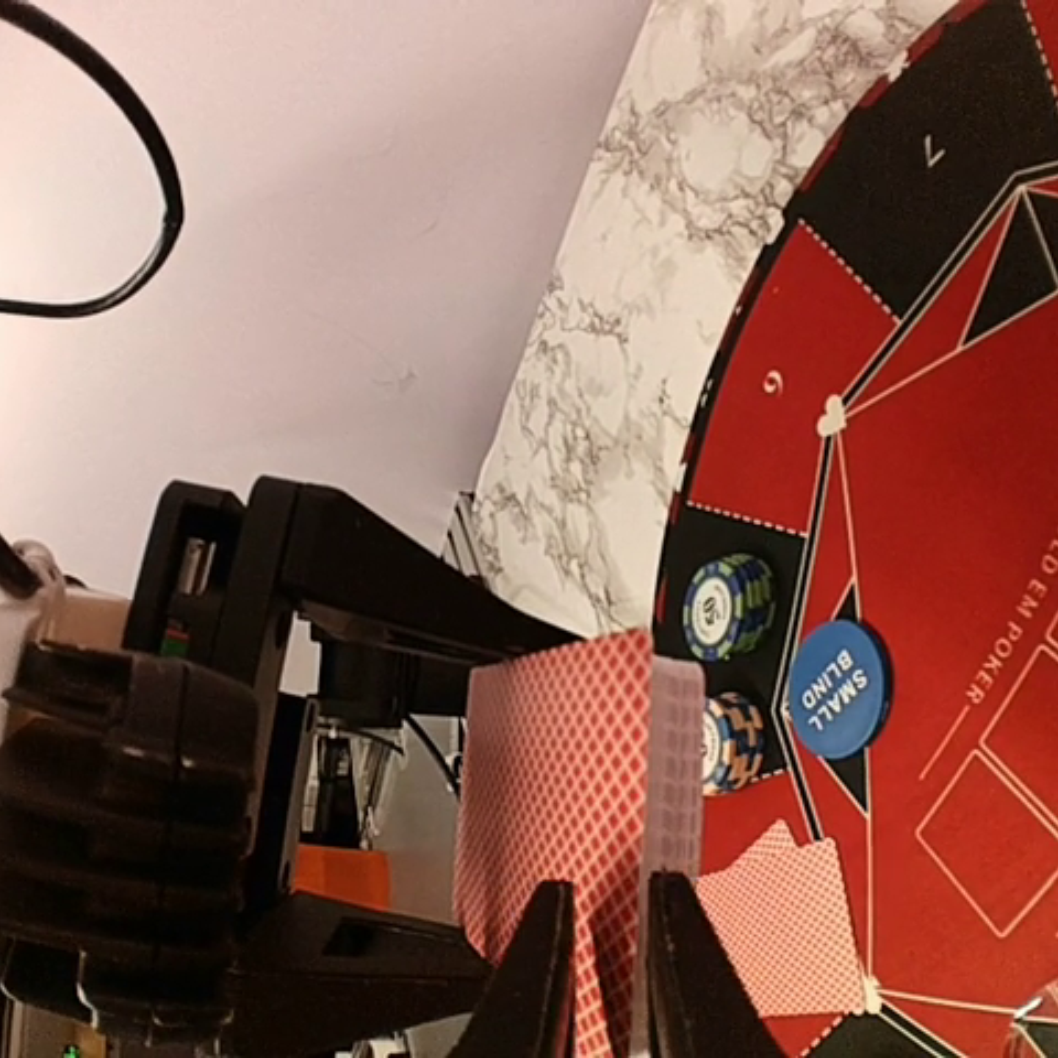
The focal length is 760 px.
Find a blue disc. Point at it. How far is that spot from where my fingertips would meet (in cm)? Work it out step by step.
Where the fingertips would meet: pixel (612, 908), depth ≈ 9.4 cm
Blue disc: pixel (838, 677), depth ≈ 25.1 cm
Forward = object depth - fingertip depth = 25.1 - 9.4 = 15.7 cm
Right of the fingertips ≈ 8.0 cm
Down from the fingertips ≈ 0.1 cm
Distance = sqrt(forward^2 + right^2 + down^2) = sqrt(15.7^2 + 8.0^2 + 0.1^2) = 17.6 cm
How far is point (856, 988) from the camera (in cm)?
21.4
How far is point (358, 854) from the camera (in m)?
0.812
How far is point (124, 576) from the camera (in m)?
0.682
